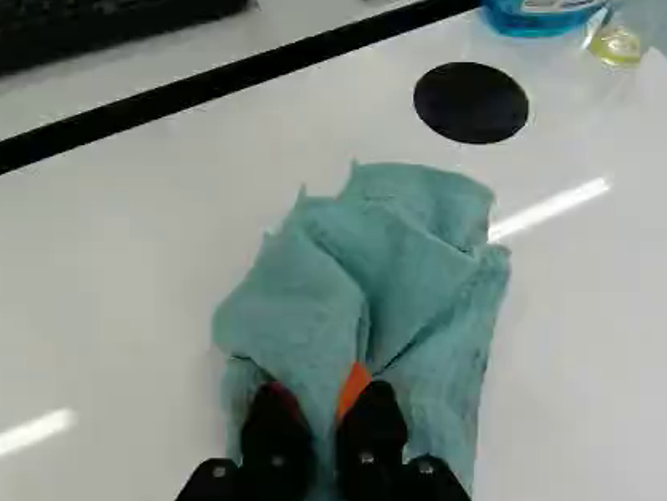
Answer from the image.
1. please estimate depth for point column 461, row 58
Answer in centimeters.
The depth is 35.7 centimeters.
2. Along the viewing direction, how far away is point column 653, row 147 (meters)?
Roughly 0.311 meters from the viewpoint.
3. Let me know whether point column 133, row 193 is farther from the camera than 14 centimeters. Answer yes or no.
Yes
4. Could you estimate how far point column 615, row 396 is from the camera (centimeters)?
21.3 centimeters from the camera.
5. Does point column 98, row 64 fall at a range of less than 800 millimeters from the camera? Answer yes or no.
Yes
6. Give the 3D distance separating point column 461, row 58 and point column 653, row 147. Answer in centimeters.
My estimate is 16.7 centimeters.
